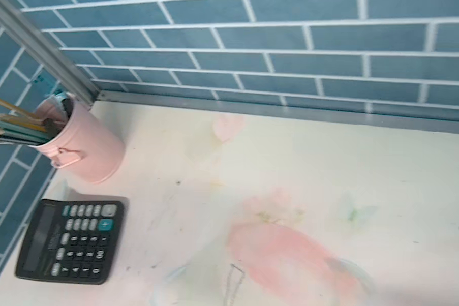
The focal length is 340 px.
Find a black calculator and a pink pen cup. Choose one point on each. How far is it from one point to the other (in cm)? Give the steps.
Black calculator: pixel (69, 247), depth: about 51.3 cm
Pink pen cup: pixel (86, 149), depth: about 51.9 cm
Offset across the image: about 13.9 cm
Depth offset = 51.9 - 51.3 = 0.6 cm
Total distance = sqrt(offset across the image^2 + depth offset^2) = sqrt(13.9^2 + 0.6^2) = 13.9 cm
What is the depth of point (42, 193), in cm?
68.8
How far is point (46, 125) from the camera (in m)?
0.479
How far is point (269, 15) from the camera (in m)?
0.390
